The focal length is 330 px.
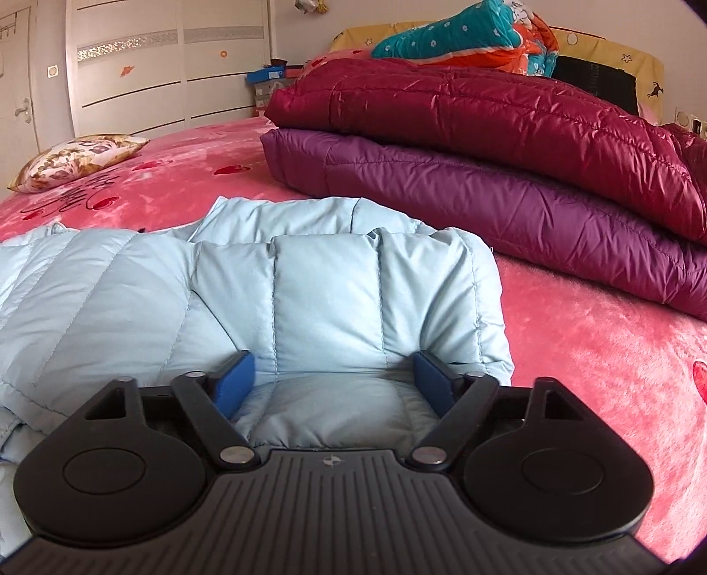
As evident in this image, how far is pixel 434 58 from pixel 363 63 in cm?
84.4

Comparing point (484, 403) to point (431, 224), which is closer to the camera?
point (484, 403)

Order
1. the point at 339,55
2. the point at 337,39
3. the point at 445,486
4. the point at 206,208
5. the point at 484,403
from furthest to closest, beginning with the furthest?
the point at 337,39
the point at 339,55
the point at 206,208
the point at 484,403
the point at 445,486

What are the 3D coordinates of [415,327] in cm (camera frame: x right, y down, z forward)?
(3.0, 1.5, 13.0)

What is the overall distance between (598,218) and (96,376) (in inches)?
12.26

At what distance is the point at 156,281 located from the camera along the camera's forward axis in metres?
0.131

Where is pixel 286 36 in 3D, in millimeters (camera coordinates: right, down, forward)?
(-413, -1964, 1946)

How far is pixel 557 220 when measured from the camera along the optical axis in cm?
19.8

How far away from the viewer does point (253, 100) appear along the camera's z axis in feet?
7.309

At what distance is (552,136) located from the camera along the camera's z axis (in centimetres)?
18.0

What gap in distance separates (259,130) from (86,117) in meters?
1.613

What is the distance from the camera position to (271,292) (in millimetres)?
133

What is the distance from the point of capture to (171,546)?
0.032 metres

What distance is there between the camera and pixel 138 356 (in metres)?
0.105

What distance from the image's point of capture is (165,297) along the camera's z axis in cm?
12.8

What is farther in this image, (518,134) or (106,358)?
(518,134)

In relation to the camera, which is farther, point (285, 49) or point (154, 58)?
point (285, 49)

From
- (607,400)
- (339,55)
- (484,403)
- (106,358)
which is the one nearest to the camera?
(484,403)

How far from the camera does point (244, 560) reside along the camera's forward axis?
0.108 feet

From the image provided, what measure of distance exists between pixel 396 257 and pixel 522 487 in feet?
0.353

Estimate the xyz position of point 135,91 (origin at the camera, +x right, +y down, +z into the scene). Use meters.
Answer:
(-1.360, -1.321, 1.547)

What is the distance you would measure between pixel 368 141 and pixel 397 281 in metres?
0.183

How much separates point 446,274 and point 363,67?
0.962 ft
